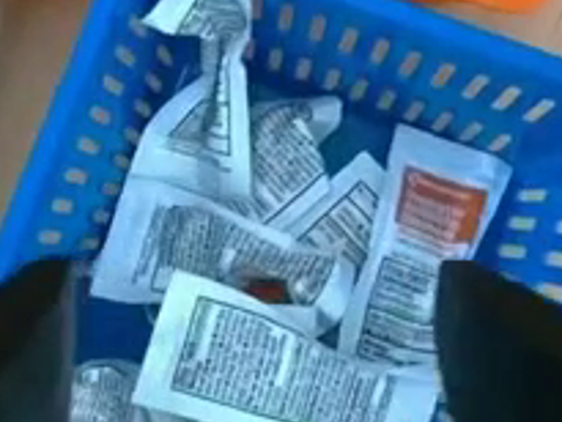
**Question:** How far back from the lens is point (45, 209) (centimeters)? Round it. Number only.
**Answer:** 17

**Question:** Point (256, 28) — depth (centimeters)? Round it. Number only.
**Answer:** 20

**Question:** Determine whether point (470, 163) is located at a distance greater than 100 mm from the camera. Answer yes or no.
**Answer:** Yes

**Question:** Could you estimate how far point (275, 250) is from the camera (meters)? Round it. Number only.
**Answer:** 0.21

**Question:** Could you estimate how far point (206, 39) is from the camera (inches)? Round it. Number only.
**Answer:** 8

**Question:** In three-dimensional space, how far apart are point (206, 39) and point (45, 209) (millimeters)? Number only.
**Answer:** 53

